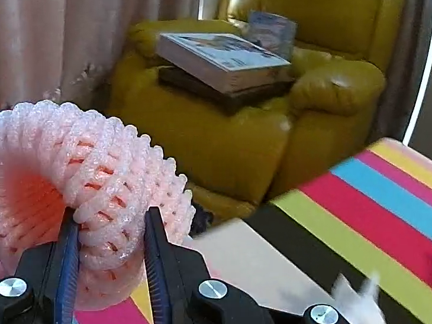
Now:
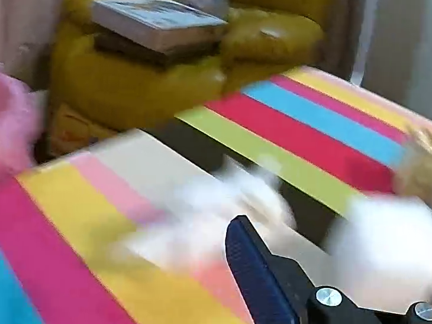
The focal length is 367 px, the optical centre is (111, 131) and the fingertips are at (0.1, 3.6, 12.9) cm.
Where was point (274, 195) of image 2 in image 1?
[376, 312]
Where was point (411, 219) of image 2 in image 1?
out of view
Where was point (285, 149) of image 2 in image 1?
[371, 242]
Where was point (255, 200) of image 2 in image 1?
out of view
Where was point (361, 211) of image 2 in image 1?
out of view
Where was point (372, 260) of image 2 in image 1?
out of view
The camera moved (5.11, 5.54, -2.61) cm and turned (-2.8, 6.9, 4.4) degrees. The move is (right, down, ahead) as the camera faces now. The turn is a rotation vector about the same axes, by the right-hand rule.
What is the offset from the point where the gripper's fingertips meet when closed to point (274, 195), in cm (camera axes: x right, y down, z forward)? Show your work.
Same point in image 1: (376, 312)
Lens distortion: too large to triangulate
Depth by eye: about 20.1 cm
Right of the camera: about 9.7 cm
Down from the camera: about 3.9 cm
Offset = (right, down, depth) - fingertips = (9.7, 3.9, 20.1) - (0.1, 3.6, 12.9) = (9.6, 0.3, 7.2) cm
Between the fingers? no
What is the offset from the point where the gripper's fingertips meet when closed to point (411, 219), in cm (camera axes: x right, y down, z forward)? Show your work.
Same point in image 1: out of view, so can't triangulate
Depth by eye: about 16.0 cm
Right of the camera: about 18.1 cm
Down from the camera: about 5.3 cm
Offset = (right, down, depth) - fingertips = (18.1, 5.3, 16.0) - (0.1, 3.6, 12.9) = (18.0, 1.7, 3.1) cm
Between the fingers? no
